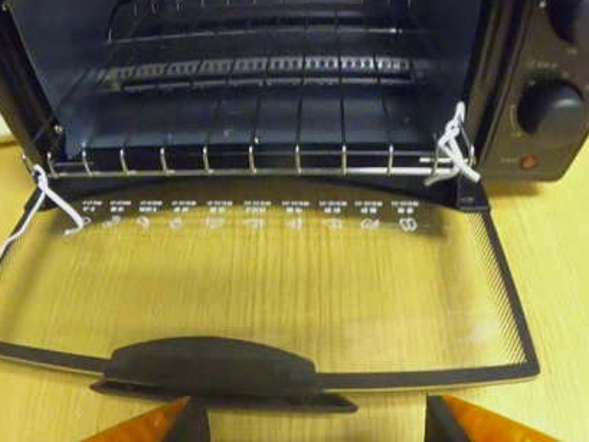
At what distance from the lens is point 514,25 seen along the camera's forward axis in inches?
7.09

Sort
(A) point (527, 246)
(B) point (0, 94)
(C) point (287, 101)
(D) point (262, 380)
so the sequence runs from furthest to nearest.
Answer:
(C) point (287, 101), (A) point (527, 246), (B) point (0, 94), (D) point (262, 380)

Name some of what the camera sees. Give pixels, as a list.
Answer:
- black toaster oven (303, 43)

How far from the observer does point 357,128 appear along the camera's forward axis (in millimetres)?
283

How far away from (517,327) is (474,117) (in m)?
0.130

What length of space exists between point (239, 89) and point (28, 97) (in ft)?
0.479

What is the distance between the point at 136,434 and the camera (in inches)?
4.59

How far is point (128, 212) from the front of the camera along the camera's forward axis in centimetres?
28.5

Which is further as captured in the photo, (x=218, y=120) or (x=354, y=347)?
(x=218, y=120)

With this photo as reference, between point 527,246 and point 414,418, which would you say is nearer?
point 414,418

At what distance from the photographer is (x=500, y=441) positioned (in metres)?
0.106

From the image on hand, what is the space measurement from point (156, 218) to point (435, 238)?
169mm

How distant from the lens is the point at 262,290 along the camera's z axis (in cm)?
24.7

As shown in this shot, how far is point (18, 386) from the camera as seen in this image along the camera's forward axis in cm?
20.8

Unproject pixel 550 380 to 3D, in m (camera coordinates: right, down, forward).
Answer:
(0.129, 0.094, 0.202)

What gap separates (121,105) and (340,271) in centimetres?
20.4

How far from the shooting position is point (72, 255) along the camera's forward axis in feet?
0.875

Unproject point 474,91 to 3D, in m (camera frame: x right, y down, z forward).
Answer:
(0.092, -0.076, 0.221)
